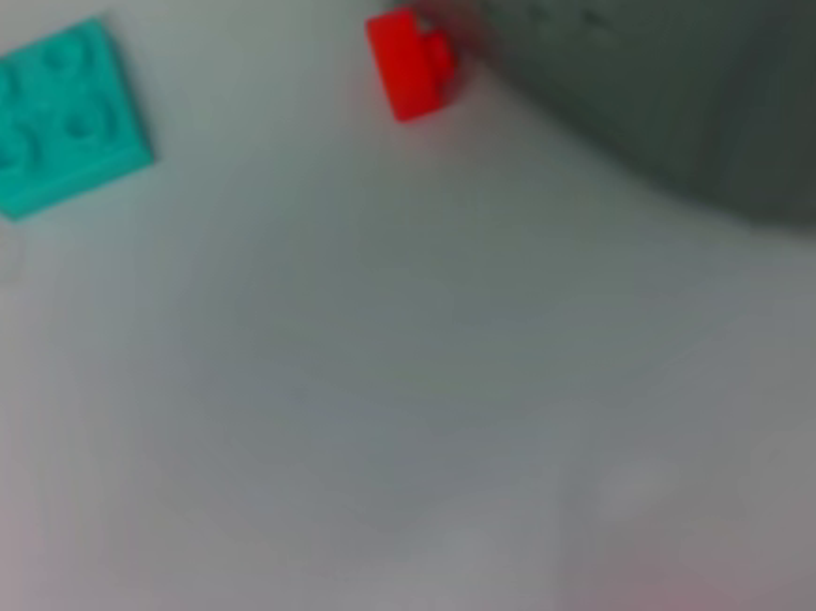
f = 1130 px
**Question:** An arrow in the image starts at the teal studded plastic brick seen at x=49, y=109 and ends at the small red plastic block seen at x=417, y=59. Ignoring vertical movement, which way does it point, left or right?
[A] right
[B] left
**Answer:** [A]

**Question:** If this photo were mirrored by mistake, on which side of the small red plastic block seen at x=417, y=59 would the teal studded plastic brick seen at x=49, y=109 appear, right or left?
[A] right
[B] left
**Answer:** [A]

